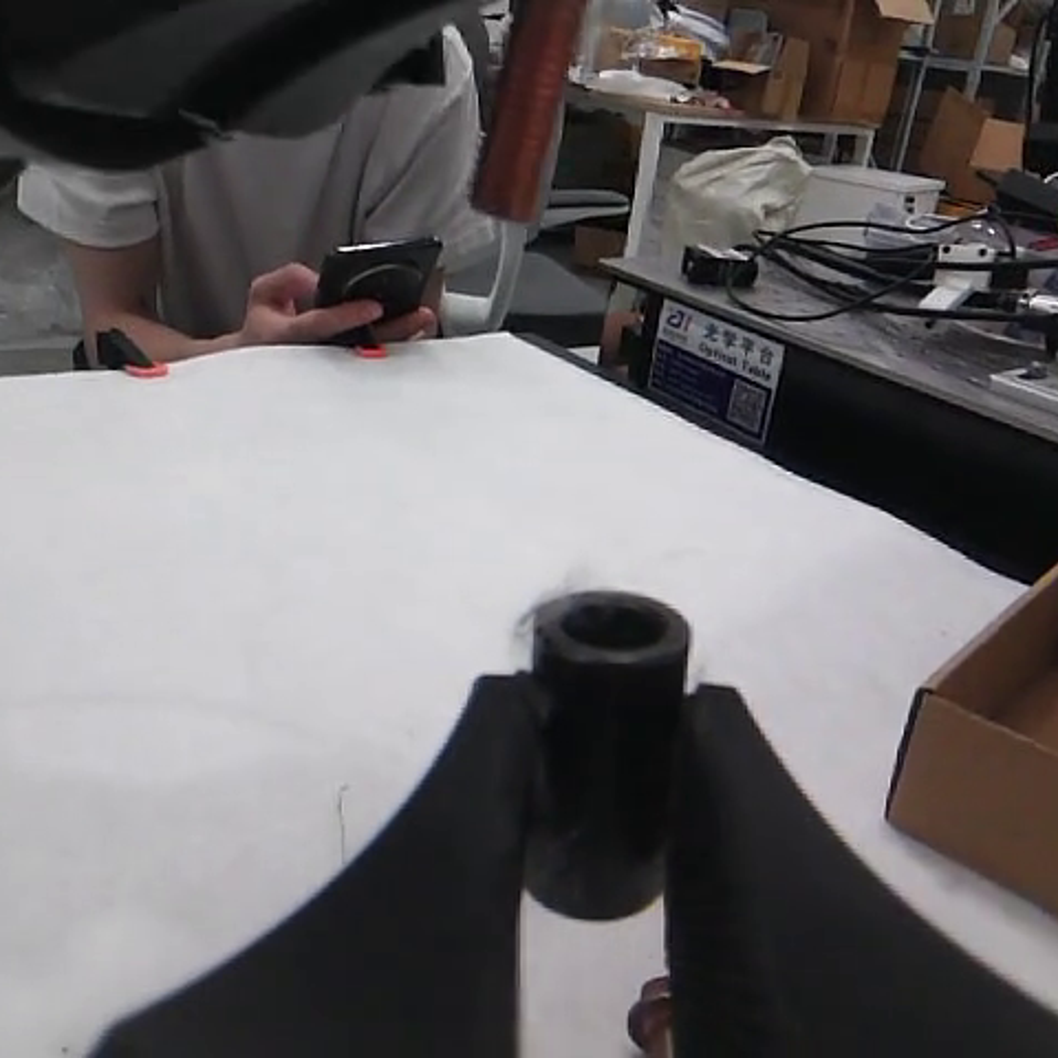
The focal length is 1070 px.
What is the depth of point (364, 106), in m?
0.905
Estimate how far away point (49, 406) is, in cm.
55.4
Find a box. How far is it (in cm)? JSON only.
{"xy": [1015, 772], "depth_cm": 31.2}
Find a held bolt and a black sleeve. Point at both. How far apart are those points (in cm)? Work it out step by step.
Held bolt: pixel (530, 98), depth: about 12.9 cm
Black sleeve: pixel (609, 761), depth: about 11.2 cm
Offset across the image: about 7.6 cm
Depth offset = 12.9 - 11.2 = 1.7 cm
Distance = sqrt(offset across the image^2 + depth offset^2) = sqrt(7.6^2 + 1.7^2) = 7.8 cm
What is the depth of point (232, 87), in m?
0.152
